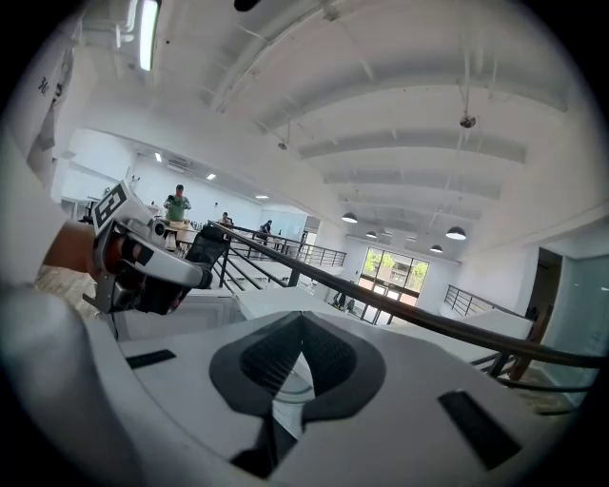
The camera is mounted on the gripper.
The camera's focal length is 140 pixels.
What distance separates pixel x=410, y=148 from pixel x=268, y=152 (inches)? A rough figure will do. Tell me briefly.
The real-world distance between pixel x=410, y=148 and pixel x=268, y=152 is approximately 140in.
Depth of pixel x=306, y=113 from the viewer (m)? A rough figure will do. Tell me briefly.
Pixel x=306, y=113 appears at a camera distance of 2.48m.
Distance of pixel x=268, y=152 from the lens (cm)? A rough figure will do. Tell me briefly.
Pixel x=268, y=152 lies at roughly 358cm from the camera.
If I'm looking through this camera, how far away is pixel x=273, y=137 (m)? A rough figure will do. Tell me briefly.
From where the picture was taken, pixel x=273, y=137 is about 3.46m away.
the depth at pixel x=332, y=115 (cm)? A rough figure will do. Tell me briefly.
The distance between the lens and pixel x=332, y=115 is 241cm.
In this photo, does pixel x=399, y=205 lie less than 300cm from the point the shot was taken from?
No
